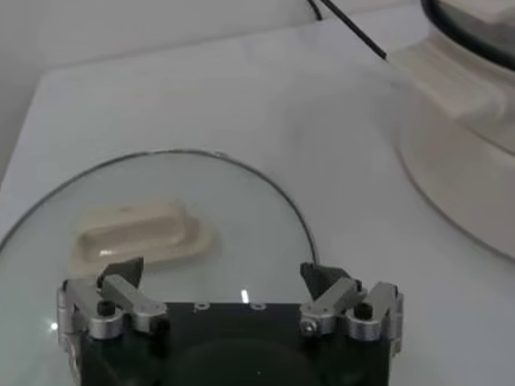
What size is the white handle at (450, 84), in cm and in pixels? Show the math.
Physical size ≈ 8.4 cm
Edges: (394, 52), (506, 116)
Size in the image = √((506 - 394)² + (116 - 52)²) = 129 px
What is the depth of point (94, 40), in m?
0.57
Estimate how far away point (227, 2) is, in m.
0.57
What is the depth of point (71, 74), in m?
0.58
